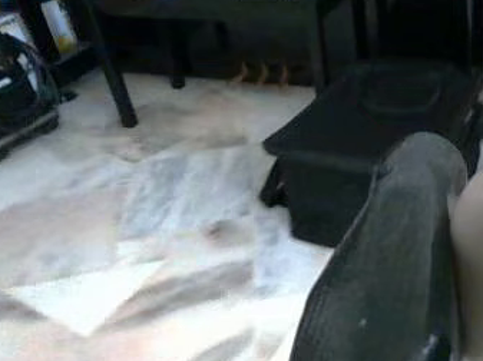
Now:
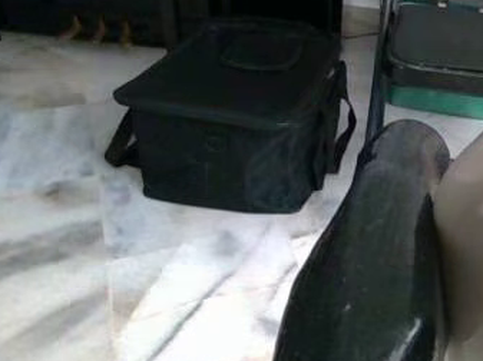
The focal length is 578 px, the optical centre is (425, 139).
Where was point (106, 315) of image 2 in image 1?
[251, 357]
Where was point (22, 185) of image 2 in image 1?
[191, 223]
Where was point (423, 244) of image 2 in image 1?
on the gripper
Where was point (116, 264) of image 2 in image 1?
[263, 305]
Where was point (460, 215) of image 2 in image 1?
on the gripper
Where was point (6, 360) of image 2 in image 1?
out of view
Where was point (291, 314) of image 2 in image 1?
on the gripper
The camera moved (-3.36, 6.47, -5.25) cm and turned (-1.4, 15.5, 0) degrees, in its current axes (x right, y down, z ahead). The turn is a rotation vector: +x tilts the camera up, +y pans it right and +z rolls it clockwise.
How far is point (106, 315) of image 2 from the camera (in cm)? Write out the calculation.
Same point in image 1: (251, 357)
Lens distortion: small
With the camera's turn undone = (251, 357) rotated by (1.4, -15.5, 0) degrees = (63, 368)
Shift in y = 368 - 315 = 53 px
Pixels from centre = 368 - 139 = 229 px
Depth = (focal length * move down - pixels from centre * move ahead) / shift = (578 * 6.47 - 229 * (-5.25)) / 53 = (3739.66 - (-1202.25)) / 53 = 4941.91 / 53 = 93.2 cm
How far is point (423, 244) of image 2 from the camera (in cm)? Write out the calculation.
Same point in image 1: it moves with the camera, so can't triangulate
Estimated depth: about 6.8 cm
